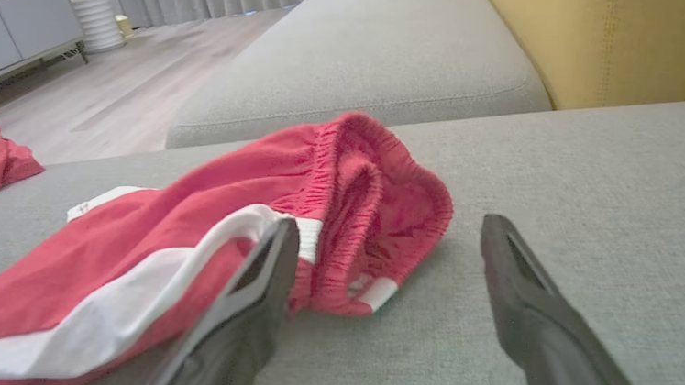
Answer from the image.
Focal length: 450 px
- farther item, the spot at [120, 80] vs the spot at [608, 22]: the spot at [120, 80]
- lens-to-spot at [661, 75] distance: 18.1 inches
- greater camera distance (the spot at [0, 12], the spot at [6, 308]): the spot at [0, 12]
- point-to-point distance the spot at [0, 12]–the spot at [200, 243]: 116.5 inches
